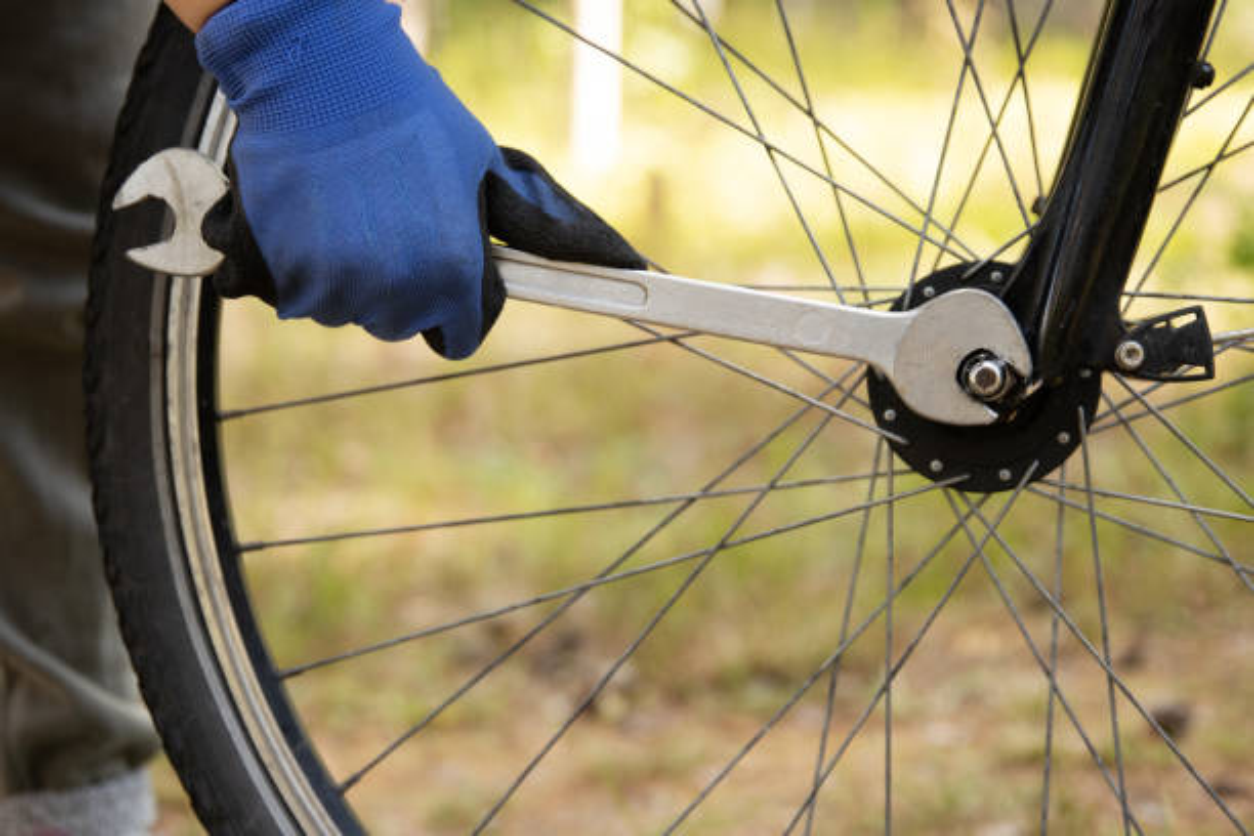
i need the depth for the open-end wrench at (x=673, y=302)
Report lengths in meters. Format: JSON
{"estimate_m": 0.727}
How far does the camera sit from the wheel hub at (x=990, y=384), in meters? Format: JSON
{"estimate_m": 0.717}
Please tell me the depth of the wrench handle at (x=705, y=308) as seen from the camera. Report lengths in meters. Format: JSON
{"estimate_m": 0.725}
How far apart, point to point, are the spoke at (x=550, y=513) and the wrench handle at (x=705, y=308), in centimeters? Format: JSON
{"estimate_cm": 13.2}
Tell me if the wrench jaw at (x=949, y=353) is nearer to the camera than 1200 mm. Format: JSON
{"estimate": true}
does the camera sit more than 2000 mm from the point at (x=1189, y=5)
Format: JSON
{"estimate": false}
